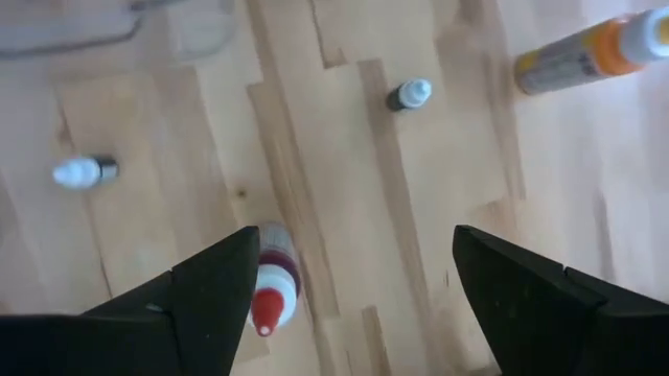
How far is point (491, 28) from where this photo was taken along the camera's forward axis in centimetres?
26.2

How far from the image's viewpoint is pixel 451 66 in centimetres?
26.0

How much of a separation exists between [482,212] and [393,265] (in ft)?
0.28

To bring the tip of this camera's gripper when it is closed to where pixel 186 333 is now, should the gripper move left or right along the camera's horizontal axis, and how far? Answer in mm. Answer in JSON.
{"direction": "left", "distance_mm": 36}

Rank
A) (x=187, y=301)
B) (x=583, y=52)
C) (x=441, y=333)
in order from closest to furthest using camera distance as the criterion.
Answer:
(x=187, y=301) < (x=583, y=52) < (x=441, y=333)

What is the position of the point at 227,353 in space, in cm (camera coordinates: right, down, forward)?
(-2.5, 3.9, 7.9)

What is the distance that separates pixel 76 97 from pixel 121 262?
114 millimetres

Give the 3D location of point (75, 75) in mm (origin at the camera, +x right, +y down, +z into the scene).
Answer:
(-167, -73, 218)

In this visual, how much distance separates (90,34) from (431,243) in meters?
0.28

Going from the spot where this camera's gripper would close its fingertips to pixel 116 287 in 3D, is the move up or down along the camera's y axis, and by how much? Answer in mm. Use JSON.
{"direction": "down", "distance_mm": 51}

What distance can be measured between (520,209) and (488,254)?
21.9cm

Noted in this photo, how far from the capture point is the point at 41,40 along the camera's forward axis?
0.700 feet

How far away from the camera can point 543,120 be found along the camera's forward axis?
27.7 cm

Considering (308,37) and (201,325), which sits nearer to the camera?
(201,325)

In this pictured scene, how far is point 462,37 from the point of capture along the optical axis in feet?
0.85

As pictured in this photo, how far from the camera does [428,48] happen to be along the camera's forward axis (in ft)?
0.84

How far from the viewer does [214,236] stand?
24.3 centimetres

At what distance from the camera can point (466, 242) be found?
4.29 inches

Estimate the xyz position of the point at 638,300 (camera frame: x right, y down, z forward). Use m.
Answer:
(0.059, 0.021, 0.065)

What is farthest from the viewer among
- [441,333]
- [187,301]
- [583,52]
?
[441,333]

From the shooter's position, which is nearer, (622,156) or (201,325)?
(201,325)

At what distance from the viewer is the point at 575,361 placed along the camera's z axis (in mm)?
67

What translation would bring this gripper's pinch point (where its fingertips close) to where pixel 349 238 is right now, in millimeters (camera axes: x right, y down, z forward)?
(2, 20, 150)

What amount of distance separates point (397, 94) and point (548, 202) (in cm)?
16.0

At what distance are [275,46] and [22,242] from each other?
0.21 m

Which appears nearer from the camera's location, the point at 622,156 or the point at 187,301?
the point at 187,301

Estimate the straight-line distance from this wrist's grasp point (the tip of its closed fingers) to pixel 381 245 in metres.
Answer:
0.16
